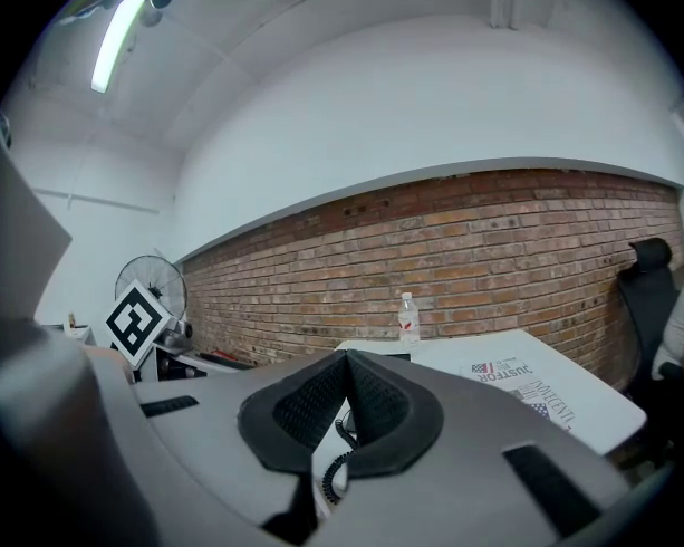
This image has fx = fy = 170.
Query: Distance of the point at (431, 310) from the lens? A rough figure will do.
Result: roughly 0.65 m
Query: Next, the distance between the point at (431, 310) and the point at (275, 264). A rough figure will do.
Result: roughly 0.89 m
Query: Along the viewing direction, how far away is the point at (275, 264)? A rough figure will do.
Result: roughly 1.01 m
